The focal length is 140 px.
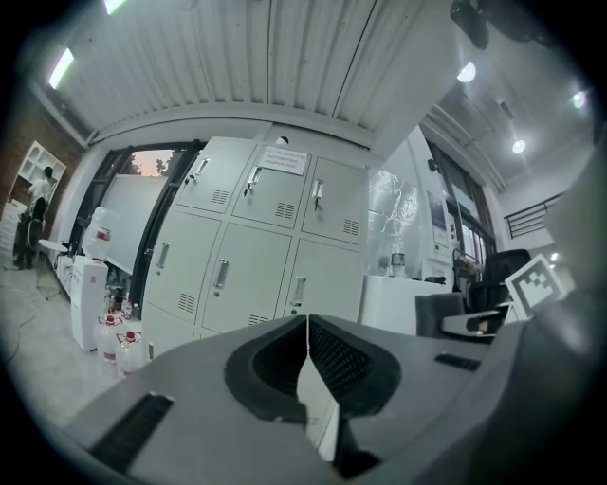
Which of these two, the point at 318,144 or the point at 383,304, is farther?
the point at 318,144

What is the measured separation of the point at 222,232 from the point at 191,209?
0.196 meters

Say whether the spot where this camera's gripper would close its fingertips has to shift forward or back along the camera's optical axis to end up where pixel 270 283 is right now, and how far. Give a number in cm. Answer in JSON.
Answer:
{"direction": "forward", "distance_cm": 39.2}

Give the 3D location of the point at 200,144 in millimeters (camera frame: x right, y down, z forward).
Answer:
(-1378, -1319, 1423)

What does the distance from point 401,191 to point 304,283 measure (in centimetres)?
83.9

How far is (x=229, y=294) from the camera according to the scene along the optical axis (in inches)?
18.49

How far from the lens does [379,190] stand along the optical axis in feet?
2.497

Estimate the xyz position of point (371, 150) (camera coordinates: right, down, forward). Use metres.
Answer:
(0.736, -1.034, 1.331)

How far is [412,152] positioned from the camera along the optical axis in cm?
156.0

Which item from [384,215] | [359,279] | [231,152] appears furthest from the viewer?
[384,215]

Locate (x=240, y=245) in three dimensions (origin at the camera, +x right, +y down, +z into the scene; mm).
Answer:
(-244, 9, 517)

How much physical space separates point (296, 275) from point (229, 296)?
257mm

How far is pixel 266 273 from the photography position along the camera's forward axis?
50.9cm

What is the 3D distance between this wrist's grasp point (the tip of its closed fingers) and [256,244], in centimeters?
46.1

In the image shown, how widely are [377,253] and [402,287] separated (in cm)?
20.9

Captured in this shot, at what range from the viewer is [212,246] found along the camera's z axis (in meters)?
0.499

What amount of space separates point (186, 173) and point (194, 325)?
5.834 ft

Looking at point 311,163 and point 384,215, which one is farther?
point 384,215

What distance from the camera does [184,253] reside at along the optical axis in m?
0.473

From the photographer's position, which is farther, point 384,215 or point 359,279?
point 384,215

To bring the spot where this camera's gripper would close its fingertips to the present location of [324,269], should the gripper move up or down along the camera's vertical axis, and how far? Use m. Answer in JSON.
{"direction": "down", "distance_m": 0.047}

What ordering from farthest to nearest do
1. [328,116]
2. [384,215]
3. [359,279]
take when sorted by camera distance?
[328,116], [384,215], [359,279]

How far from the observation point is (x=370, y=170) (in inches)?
31.05

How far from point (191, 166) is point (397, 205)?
7.136ft

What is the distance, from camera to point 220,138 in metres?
0.622

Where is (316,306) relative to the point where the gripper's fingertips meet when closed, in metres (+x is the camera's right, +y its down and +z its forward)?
(0.036, 0.182, 0.396)

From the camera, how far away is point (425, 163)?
1563 mm
